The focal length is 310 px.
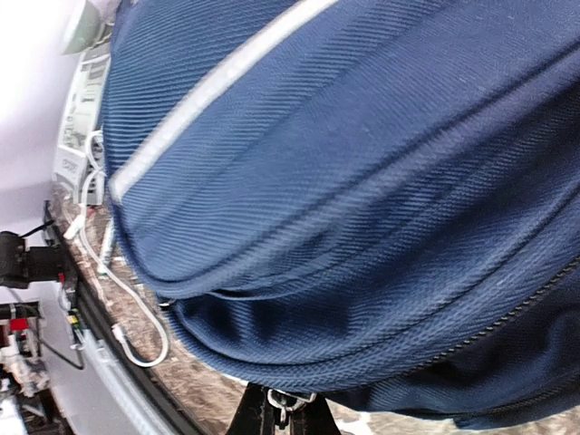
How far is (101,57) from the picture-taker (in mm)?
341

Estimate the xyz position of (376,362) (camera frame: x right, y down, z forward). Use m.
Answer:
(0.022, 0.033, 0.064)

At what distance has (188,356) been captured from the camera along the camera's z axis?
25.2 centimetres

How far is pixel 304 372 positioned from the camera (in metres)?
0.068

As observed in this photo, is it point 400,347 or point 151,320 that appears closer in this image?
point 400,347

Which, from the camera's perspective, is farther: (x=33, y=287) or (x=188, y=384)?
(x=33, y=287)

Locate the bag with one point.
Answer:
(344,163)

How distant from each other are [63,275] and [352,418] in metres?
0.508

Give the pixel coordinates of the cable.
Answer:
(137, 300)

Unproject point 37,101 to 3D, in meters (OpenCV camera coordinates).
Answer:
(-0.517, -0.248, 0.483)

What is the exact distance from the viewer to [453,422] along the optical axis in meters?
0.130

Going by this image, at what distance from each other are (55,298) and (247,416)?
64.2cm

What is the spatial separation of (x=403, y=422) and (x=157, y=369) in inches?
9.80

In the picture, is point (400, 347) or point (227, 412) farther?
point (227, 412)

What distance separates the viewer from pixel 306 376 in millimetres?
68

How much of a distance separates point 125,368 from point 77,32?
54.5cm

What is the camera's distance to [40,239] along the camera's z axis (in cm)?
56.9

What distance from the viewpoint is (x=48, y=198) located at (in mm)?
585

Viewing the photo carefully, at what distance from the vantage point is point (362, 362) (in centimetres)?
6.5
